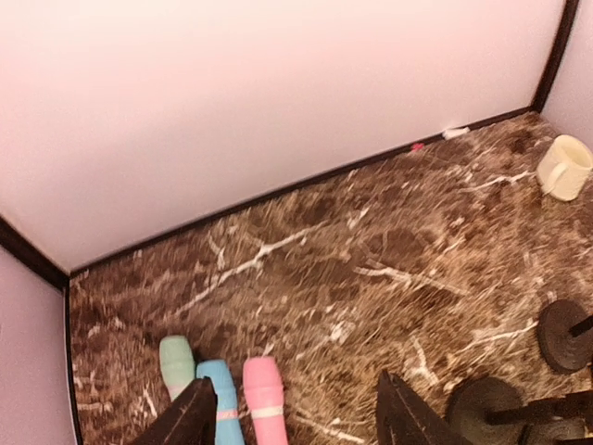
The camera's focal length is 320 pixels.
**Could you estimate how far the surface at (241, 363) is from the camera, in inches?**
about 14.6in

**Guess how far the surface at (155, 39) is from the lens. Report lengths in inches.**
about 11.7in

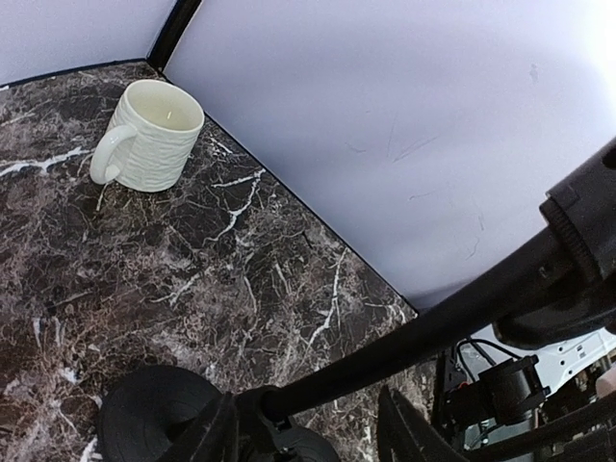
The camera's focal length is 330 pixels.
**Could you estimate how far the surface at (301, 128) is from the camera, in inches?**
about 20.7in

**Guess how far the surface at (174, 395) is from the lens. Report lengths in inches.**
about 8.7in

